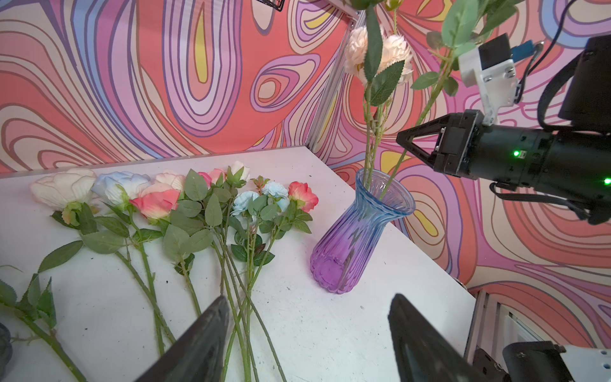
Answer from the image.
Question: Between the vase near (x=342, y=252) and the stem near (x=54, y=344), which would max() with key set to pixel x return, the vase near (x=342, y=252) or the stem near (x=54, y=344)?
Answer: the vase

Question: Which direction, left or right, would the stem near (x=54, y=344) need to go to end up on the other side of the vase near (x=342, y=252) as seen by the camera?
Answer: right

